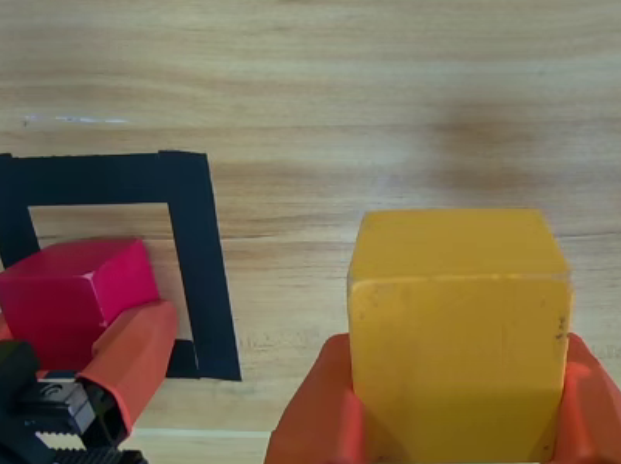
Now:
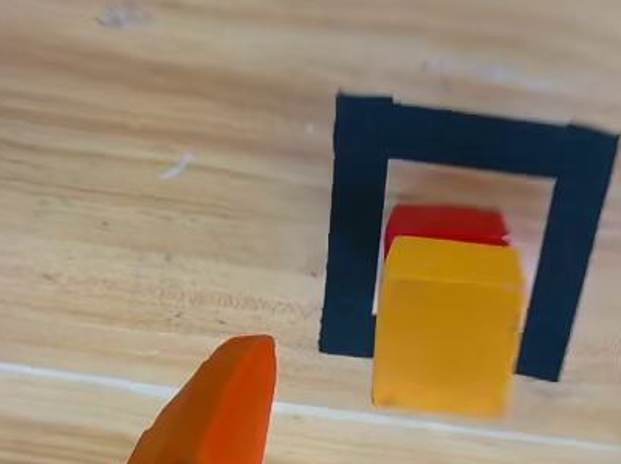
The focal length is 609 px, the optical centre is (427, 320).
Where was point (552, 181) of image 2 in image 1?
[165, 204]
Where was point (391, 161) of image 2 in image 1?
[30, 208]
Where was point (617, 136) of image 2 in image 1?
[203, 155]
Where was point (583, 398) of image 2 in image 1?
[267, 393]
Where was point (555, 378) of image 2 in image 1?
[238, 377]
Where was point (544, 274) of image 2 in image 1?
[191, 286]
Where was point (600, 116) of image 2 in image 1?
[182, 140]
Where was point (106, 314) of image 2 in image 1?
out of view
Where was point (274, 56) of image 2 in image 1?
out of view
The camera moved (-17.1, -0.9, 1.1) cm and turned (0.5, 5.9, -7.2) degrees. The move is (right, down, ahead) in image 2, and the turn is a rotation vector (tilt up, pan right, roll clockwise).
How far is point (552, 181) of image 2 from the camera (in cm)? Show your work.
Match in image 1: (165, 204)
Lens distortion: small
Without the rotation = (165, 204) rotated by (-0.5, -5.9, 7.2) degrees = (105, 166)
Disparity in x = 105 - 552 = -447 px
Pixels from centre = 105 - 427 = -322 px
Depth = (focal length * move right - pixels from centre * move ahead) / disparity = (609 * (-17.1) - (-322) * 1.1) / (-447) = (-10413.9 - (-354.2)) / (-447) = -10059.7 / (-447) = 22.5 cm
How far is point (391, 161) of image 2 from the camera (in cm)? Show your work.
Match in image 1: (30, 208)
Lens distortion: small
Without the rotation = (30, 208) rotated by (-0.5, -5.9, 7.2) degrees = (-46, 149)
Disparity in x = -46 - 391 = -437 px
Pixels from centre = -46 - 427 = -473 px
Depth = (focal length * move right - pixels from centre * move ahead) / disparity = (609 * (-17.1) - (-473) * 1.1) / (-437) = (-10413.9 - (-520.3)) / (-437) = -9893.6 / (-437) = 22.6 cm
